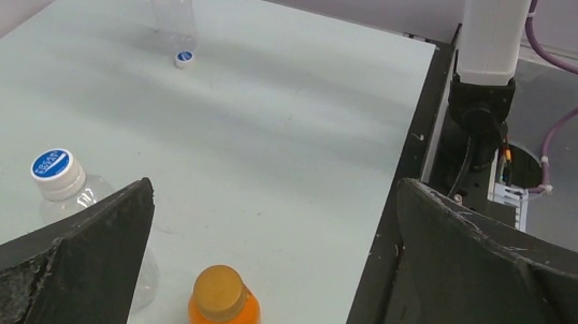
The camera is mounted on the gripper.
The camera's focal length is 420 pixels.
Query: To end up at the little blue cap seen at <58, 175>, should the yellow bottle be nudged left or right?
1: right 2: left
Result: 2
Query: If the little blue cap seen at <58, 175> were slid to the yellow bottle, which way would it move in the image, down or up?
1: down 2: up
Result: 1
